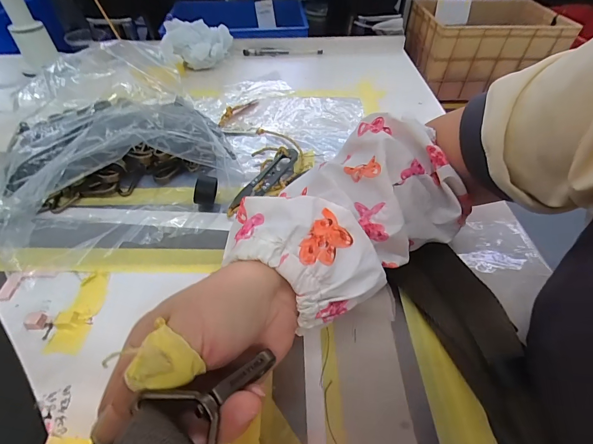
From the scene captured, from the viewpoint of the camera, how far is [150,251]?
0.938ft

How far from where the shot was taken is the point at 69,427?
199mm

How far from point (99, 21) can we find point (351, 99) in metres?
2.371

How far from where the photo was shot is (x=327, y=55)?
2.084 feet

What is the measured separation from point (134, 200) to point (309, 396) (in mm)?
251

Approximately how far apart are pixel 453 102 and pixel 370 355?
2529 millimetres

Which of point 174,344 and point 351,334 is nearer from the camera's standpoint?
point 174,344

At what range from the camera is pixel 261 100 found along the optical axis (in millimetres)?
494

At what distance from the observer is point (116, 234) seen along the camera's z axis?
30.0cm

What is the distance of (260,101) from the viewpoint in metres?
0.493

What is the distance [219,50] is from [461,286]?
0.523 m

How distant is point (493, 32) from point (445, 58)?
291 millimetres

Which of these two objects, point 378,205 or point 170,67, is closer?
point 378,205

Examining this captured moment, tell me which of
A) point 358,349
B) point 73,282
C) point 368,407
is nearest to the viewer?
point 368,407

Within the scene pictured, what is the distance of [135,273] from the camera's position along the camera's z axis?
27.3 centimetres

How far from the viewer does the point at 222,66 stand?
619mm

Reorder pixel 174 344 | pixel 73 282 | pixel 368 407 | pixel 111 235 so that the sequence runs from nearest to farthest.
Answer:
pixel 174 344 → pixel 368 407 → pixel 73 282 → pixel 111 235

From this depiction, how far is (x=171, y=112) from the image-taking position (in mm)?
372

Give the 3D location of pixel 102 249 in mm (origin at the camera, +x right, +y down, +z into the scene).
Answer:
(-168, 24, 288)

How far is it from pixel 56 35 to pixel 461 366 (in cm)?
293.8

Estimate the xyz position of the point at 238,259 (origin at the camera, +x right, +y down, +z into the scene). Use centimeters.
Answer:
(-3.1, 2.0, 17.9)

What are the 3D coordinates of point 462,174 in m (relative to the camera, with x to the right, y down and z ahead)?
(0.122, -0.035, 0.244)
